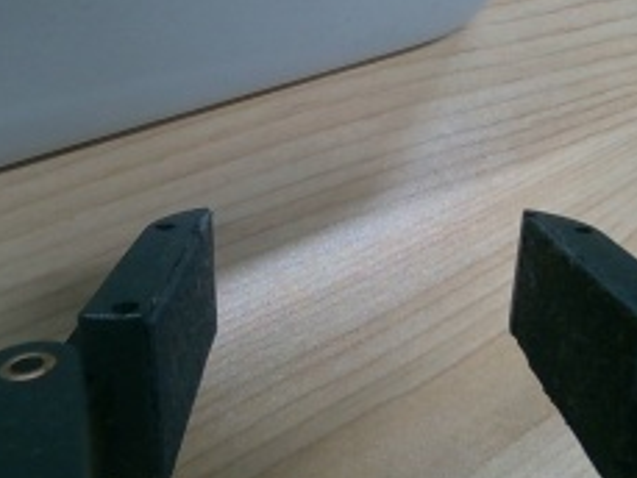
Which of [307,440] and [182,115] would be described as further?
[182,115]

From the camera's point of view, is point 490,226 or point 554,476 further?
point 490,226

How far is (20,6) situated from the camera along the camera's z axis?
0.293 feet

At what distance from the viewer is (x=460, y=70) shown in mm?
177

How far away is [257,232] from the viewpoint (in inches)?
5.34

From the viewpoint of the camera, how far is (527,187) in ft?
0.531

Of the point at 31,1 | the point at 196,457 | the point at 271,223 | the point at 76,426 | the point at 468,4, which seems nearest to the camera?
the point at 76,426

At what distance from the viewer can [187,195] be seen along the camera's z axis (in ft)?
0.444

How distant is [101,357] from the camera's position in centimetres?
6.9

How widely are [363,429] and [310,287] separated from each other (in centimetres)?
3.1

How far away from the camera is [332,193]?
146mm

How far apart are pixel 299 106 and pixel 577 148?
0.082 meters

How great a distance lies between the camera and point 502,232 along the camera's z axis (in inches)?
6.03

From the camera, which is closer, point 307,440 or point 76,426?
point 76,426

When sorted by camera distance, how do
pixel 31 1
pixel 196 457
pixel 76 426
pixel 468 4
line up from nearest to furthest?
pixel 76 426, pixel 31 1, pixel 196 457, pixel 468 4

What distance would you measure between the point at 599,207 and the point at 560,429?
0.065m

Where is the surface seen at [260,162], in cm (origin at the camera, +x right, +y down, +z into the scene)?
(-1.4, -1.8, 14.4)

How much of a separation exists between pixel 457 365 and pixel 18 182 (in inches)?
4.03

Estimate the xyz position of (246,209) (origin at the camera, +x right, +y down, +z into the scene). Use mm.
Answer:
(-17, -7, 138)

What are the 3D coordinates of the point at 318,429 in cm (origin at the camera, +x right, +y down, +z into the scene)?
(0.0, 3.7, 11.9)

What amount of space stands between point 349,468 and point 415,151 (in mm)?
81

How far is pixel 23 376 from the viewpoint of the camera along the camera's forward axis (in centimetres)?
6.4

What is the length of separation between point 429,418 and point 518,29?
0.430ft
